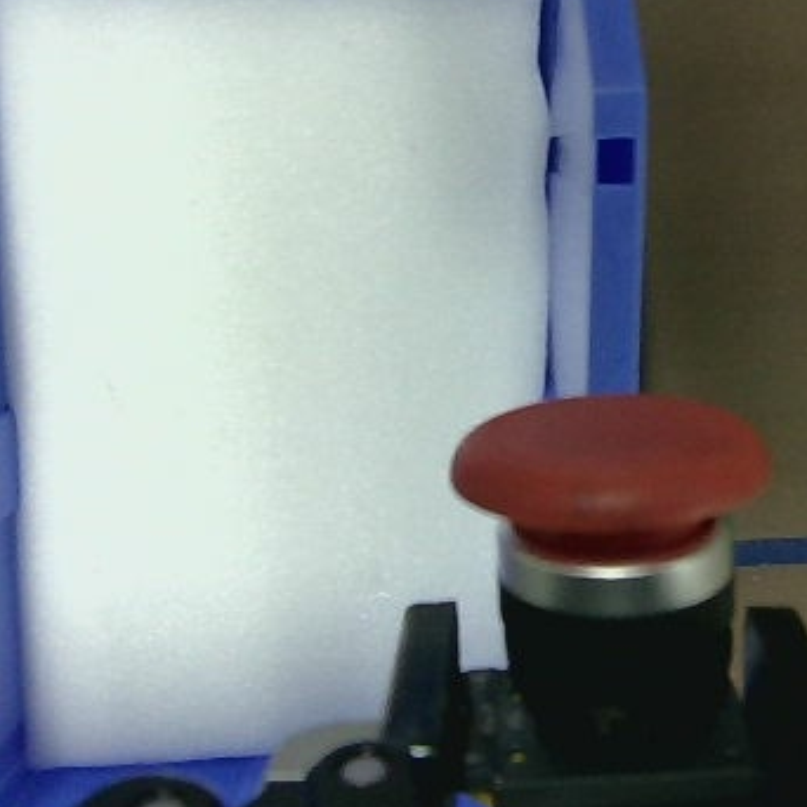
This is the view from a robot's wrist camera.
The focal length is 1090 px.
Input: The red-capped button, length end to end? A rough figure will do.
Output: 4 cm
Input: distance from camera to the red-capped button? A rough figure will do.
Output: 12 cm
